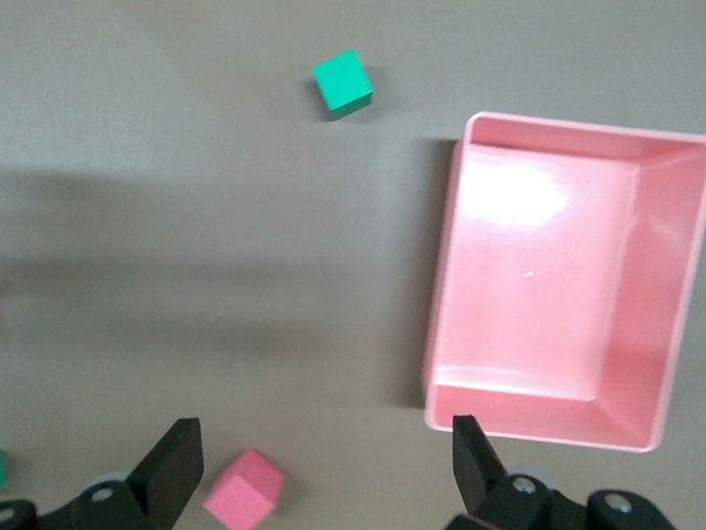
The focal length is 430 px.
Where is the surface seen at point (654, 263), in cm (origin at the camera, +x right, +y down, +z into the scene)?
(32.9, -0.4, 46.4)

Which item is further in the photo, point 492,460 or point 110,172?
point 110,172

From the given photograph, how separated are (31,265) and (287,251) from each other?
0.323m

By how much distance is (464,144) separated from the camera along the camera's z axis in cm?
40.9

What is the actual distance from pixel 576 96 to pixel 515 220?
6.17 inches

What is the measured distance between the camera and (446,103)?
494mm

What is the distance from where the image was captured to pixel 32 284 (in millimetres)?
531

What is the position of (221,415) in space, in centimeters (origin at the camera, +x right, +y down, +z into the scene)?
(-17.4, 19.3, 55.1)

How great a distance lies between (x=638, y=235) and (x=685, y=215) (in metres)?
0.065

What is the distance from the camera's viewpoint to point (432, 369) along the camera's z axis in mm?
438

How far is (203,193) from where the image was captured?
0.513 metres

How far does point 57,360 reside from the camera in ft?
1.786

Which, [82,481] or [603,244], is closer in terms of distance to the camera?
[603,244]

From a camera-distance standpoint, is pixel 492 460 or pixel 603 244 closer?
pixel 492 460

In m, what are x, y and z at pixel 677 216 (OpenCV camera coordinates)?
(0.335, -0.052, 0.439)

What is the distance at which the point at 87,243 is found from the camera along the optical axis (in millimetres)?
523

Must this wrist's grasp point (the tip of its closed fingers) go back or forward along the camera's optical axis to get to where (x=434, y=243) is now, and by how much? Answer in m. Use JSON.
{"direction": "forward", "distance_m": 0.352}

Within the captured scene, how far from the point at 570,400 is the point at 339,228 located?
364 millimetres

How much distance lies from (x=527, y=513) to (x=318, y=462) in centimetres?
51.2

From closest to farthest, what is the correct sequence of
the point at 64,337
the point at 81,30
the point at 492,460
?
the point at 492,460 < the point at 81,30 < the point at 64,337

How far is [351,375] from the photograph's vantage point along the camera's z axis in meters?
0.540

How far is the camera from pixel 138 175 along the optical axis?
51.1 centimetres

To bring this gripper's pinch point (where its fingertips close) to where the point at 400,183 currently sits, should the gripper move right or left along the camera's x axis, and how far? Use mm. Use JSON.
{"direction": "right", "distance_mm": 65}

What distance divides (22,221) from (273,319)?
33.1cm

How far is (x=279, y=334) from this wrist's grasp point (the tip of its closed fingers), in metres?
0.381

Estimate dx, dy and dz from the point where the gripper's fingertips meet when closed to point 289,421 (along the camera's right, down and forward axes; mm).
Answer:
(-74, 140, 386)

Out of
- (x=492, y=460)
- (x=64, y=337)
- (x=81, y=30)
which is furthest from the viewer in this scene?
(x=64, y=337)
